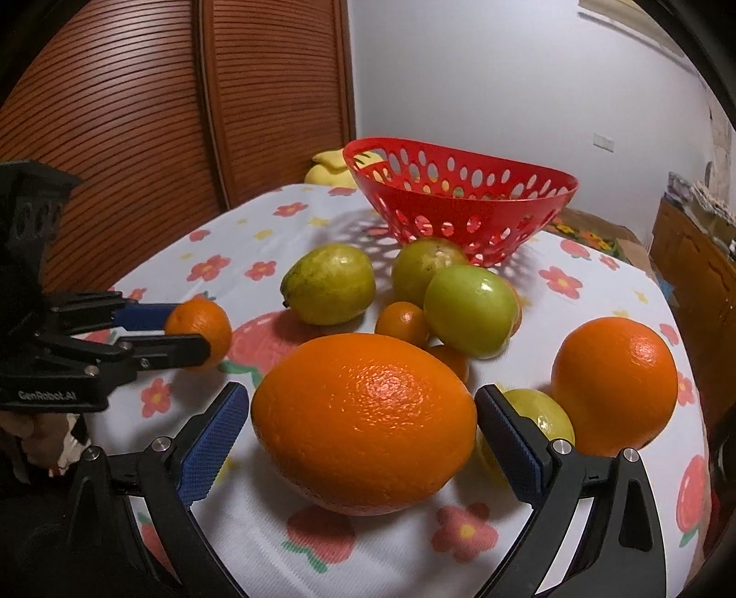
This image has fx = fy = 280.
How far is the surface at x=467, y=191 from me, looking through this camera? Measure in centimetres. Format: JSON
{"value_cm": 34.1}
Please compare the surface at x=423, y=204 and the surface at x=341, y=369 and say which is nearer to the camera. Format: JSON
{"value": "surface at x=341, y=369"}
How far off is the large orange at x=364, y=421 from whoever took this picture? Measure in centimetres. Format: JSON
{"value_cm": 7.8}
